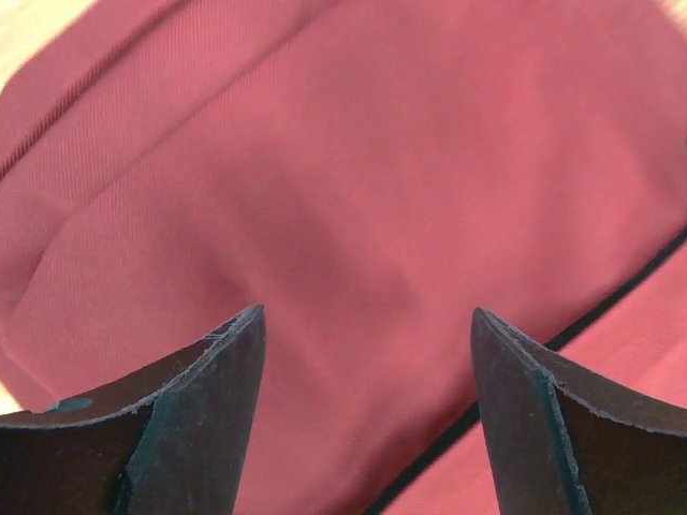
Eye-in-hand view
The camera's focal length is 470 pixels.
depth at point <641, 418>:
6 centimeters.
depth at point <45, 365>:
16 centimeters.
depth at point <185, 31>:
16 centimeters.
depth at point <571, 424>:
7 centimeters.
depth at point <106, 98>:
16 centimeters.
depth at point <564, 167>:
18 centimeters.
